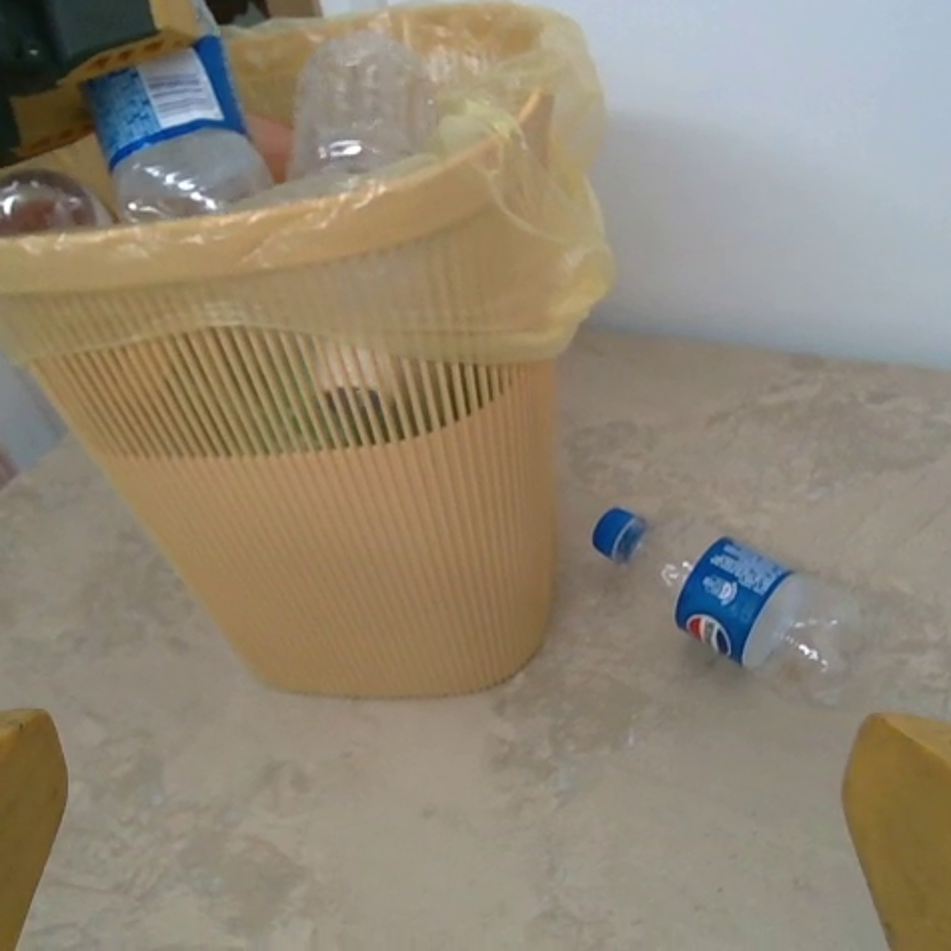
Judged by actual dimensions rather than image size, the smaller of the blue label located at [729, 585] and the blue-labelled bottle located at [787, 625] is the blue label.
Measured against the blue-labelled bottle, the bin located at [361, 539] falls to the left in the image.
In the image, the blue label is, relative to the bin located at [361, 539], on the right.
